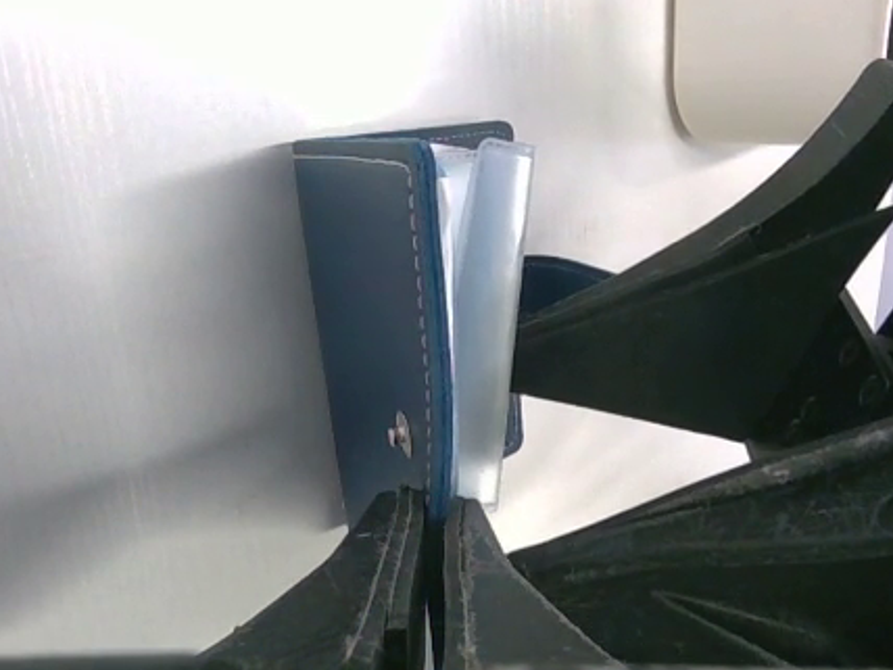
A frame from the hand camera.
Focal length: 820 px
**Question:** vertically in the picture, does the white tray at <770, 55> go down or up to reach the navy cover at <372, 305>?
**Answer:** Down.

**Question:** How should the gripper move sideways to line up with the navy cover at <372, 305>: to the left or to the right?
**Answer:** Left.

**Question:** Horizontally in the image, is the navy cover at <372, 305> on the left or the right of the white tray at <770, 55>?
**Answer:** Left.

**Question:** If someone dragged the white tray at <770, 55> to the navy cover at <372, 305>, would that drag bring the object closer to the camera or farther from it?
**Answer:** Closer.

